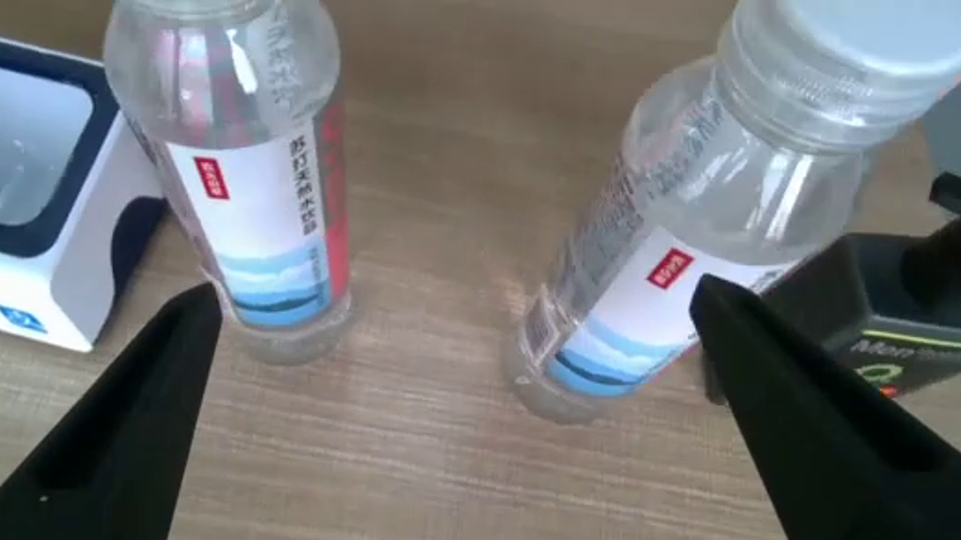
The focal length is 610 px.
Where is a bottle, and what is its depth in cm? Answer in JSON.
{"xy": [759, 128], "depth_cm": 11.7}
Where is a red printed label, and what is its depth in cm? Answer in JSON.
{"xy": [676, 260], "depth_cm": 14.5}
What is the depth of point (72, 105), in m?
0.25
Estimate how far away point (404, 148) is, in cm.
32.7
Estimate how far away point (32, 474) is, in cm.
7.7
